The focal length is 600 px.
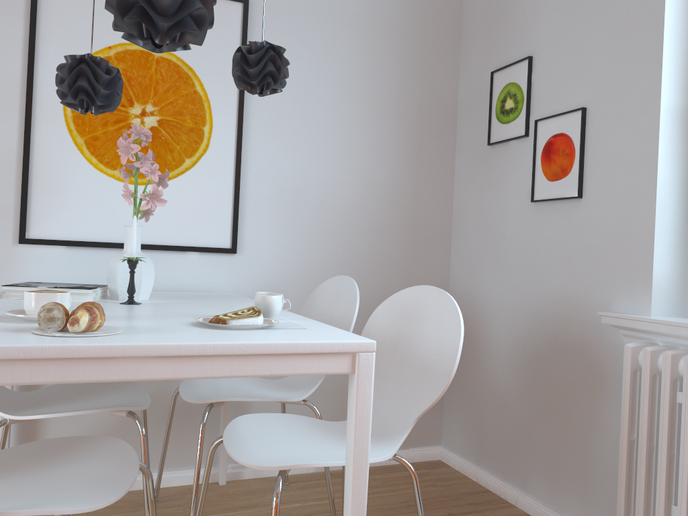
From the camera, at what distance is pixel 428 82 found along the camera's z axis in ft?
9.17

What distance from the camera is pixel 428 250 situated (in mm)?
2807

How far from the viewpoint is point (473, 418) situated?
2.63 meters

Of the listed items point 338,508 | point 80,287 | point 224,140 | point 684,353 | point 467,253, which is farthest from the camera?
point 467,253

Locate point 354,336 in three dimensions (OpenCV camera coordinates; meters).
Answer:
(0.06, 0.19, 1.30)

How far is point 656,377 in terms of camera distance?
5.58 feet

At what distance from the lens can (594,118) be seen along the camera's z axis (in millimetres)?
2076

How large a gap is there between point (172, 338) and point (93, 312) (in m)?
0.16

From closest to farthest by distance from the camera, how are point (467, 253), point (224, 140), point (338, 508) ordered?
1. point (338, 508)
2. point (224, 140)
3. point (467, 253)

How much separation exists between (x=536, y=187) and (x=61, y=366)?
1.87m

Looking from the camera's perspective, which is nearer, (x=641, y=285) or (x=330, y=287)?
(x=641, y=285)

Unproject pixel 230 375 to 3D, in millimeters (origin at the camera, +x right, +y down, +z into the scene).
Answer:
(-185, 239, 1148)

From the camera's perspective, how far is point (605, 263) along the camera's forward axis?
201 cm

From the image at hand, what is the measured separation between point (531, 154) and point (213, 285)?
1.38 m

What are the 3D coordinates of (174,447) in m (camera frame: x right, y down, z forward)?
(-0.61, 0.78, 2.38)

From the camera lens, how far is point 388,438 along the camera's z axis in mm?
1623

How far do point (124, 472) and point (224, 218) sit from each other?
1293 mm

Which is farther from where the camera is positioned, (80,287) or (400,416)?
(80,287)

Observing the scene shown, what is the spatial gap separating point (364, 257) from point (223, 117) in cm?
86

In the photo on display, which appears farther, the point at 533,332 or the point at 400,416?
the point at 533,332

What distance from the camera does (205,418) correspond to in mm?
1860

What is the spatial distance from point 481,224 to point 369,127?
660mm

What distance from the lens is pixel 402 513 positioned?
221 centimetres
